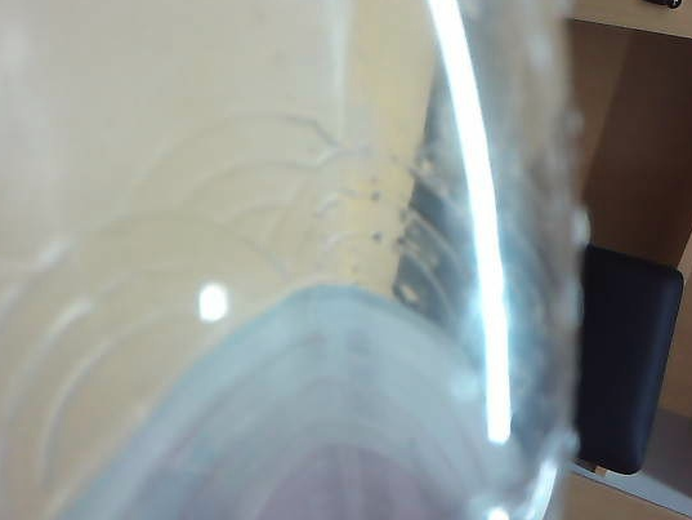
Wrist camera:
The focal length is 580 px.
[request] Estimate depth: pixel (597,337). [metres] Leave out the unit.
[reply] 1.108
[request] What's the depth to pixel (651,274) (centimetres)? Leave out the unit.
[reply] 110.8
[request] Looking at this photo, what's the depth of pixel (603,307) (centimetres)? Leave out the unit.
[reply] 111.8
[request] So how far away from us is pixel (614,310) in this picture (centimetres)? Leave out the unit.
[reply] 111.3
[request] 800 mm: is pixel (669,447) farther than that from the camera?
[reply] yes
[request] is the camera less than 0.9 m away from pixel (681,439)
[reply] no
